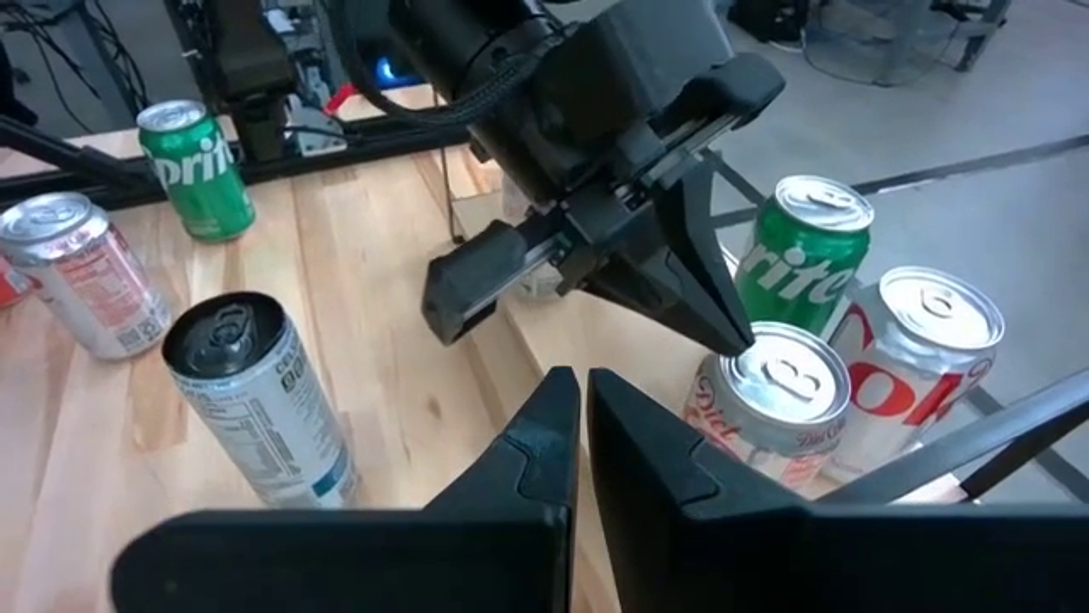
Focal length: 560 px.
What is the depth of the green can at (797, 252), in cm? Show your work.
Actual span ~ 6.0 cm
Edges: (752, 237), (855, 271)
Span in the image = sqrt((855 - 752)**2 + (271 - 237)**2) = 108 px
Distance from the camera = focal length * actual span / span in the image = 560 * 6.0 / 108 = 31.1 cm
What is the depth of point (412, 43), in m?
0.228
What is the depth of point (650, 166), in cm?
21.8
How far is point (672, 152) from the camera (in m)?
0.230
